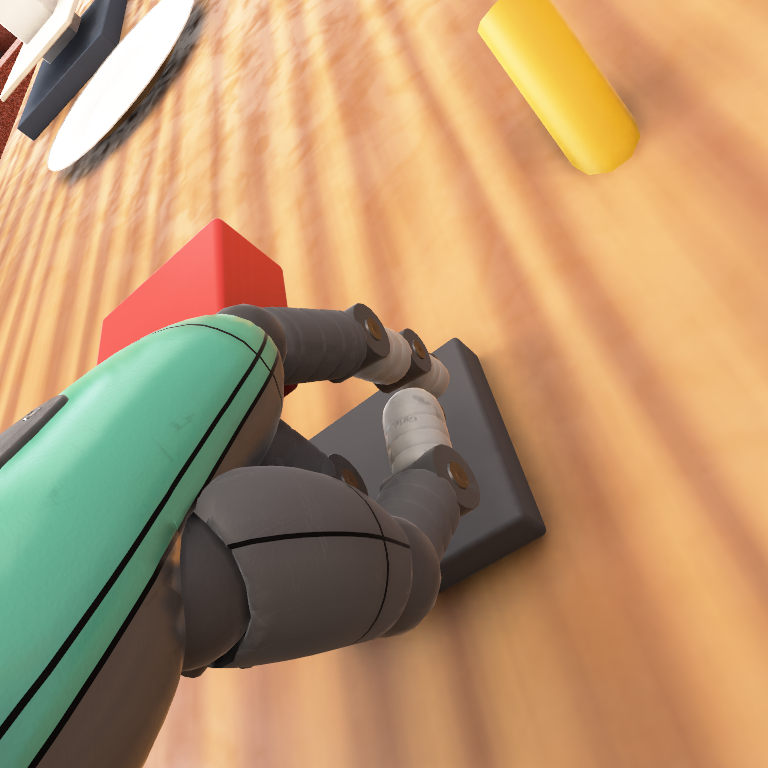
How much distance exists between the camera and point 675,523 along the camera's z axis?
19.5 cm

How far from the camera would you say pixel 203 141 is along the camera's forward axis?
59.0cm

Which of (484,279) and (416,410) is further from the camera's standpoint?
(484,279)

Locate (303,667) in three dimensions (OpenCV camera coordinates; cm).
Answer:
(-2.8, 10.0, 25.4)

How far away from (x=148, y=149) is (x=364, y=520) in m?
0.653

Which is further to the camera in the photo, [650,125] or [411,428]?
[650,125]

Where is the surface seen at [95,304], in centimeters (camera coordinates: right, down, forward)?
(-22.7, -6.3, 56.9)

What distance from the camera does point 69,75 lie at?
1025 mm

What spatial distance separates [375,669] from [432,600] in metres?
0.115

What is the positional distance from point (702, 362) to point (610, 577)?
6.9 centimetres

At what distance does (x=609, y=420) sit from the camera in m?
0.223

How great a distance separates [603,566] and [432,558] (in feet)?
0.286

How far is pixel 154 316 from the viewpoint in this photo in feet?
0.615

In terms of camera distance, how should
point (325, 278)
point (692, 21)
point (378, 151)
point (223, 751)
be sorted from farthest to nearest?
point (378, 151), point (325, 278), point (692, 21), point (223, 751)

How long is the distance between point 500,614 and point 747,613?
0.068 metres

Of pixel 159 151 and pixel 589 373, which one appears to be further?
pixel 159 151

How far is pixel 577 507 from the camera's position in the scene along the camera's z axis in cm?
21.6

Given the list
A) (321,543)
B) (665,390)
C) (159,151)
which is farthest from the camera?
(159,151)

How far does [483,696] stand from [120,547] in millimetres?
152

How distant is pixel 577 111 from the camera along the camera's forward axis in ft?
0.893

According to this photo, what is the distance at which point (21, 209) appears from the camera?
91.0cm

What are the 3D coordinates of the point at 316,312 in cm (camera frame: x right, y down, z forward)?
(-1.5, -1.6, 16.6)

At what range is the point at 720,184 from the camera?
23.9 cm
